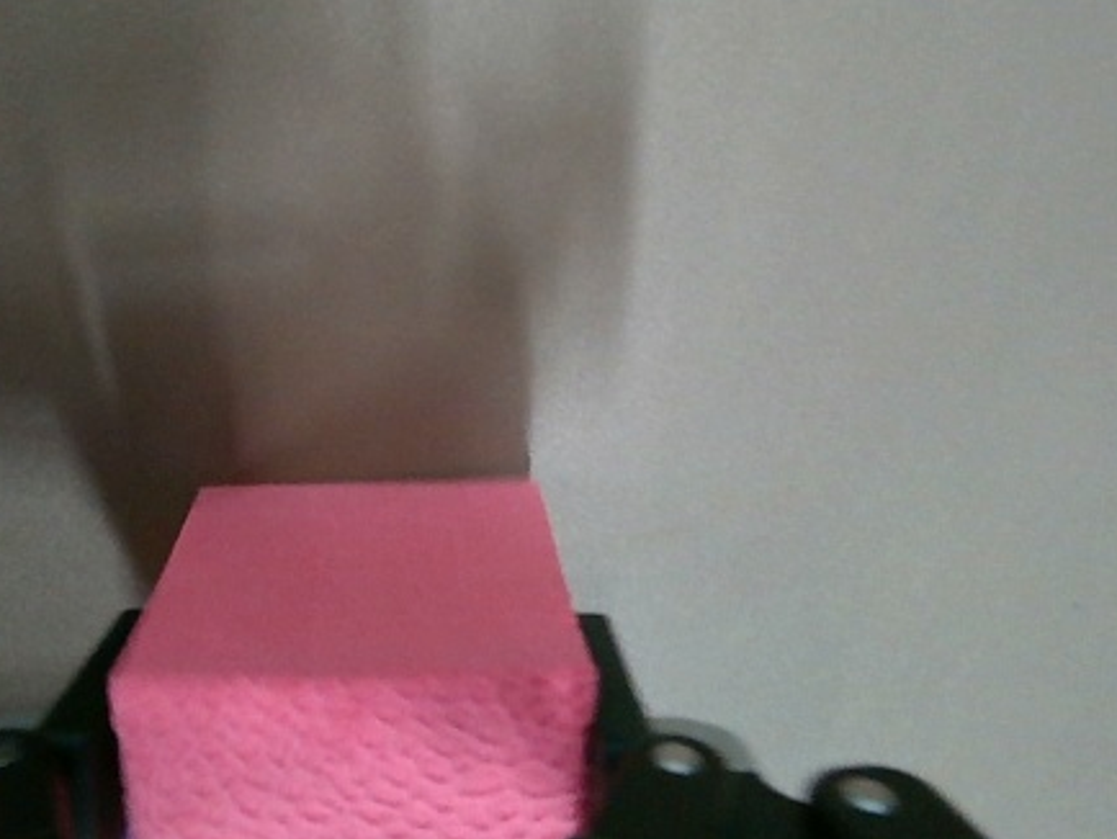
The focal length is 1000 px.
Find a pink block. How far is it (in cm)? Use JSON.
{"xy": [351, 685], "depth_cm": 11.9}
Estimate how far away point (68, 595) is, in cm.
17.9
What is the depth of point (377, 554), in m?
0.149
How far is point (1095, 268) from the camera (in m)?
0.176
